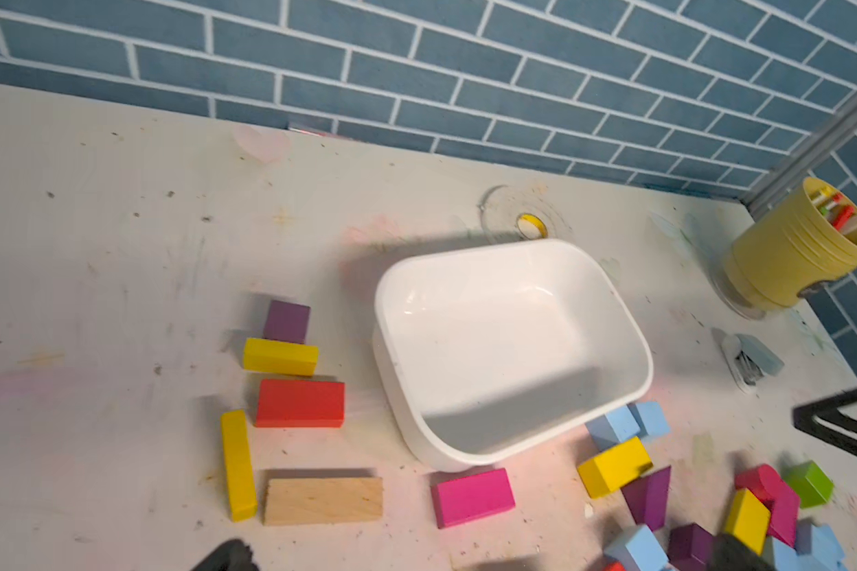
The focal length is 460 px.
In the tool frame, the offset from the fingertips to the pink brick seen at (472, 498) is 0.4 cm left, 20.2 cm down and 17.5 cm forward.
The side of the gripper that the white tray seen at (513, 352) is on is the right.
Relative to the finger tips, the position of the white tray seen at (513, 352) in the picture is higher.
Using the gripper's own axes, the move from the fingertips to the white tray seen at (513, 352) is 3.4 cm right, 17.0 cm down and 30.4 cm forward.
